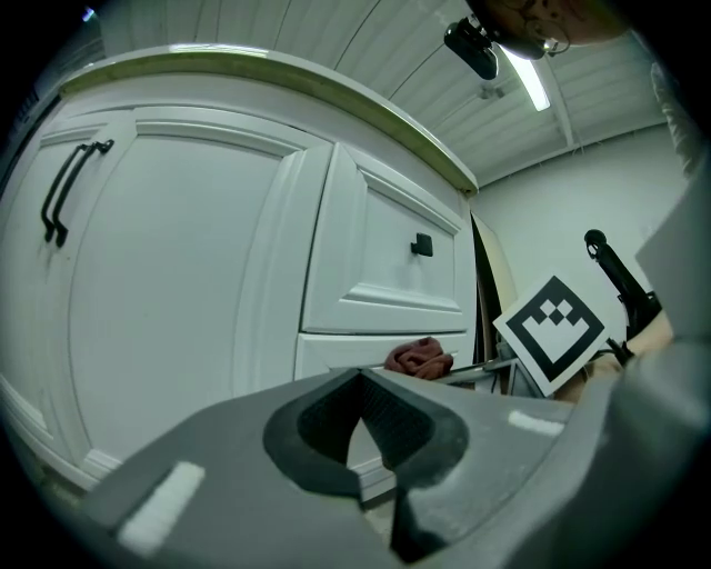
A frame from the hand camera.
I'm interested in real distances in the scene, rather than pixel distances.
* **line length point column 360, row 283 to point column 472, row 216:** 223 cm
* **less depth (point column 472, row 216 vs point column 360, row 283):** point column 360, row 283
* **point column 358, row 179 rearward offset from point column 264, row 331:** 6 cm
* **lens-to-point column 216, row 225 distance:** 12 cm
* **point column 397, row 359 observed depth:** 17 cm
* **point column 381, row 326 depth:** 18 cm
